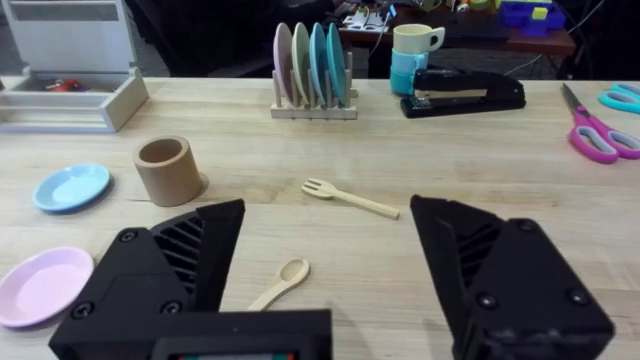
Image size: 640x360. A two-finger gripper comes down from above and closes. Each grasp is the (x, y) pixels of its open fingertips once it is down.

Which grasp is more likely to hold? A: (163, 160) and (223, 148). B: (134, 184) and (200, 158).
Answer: B

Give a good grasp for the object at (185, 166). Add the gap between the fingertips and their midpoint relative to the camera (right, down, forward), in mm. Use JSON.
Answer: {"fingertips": [[131, 184], [204, 160]], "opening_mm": 79, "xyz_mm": [-173, -3, 409]}

